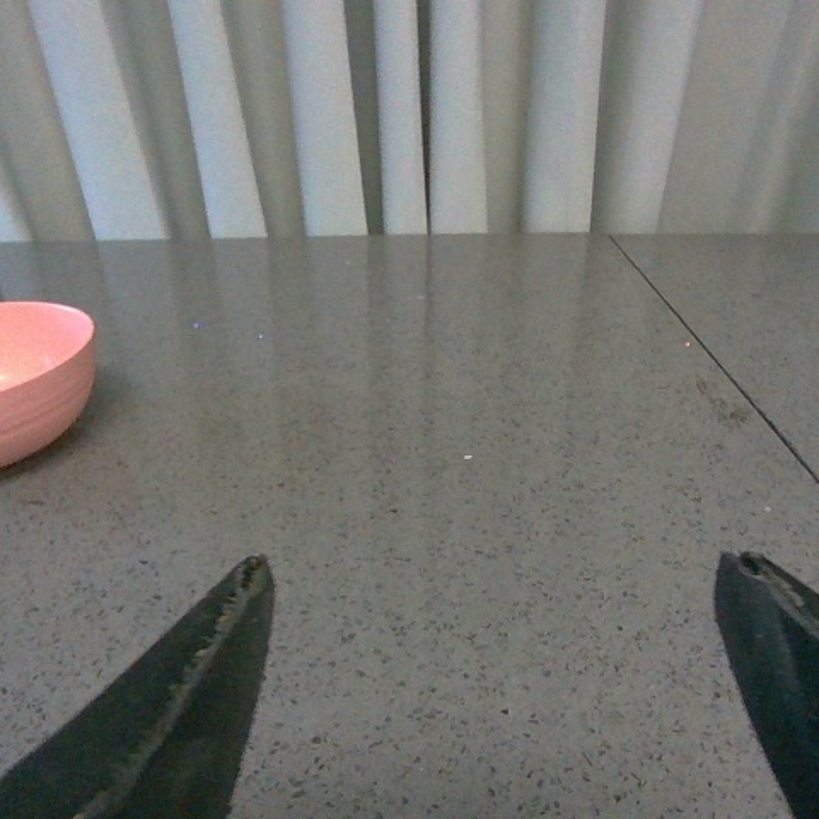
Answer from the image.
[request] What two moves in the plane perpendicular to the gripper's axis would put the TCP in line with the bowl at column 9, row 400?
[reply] Left by 189 mm / down by 73 mm
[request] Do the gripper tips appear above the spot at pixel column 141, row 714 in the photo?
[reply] Yes
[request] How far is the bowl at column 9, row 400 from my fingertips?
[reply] Around 274 mm
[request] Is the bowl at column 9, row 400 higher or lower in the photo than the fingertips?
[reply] Higher
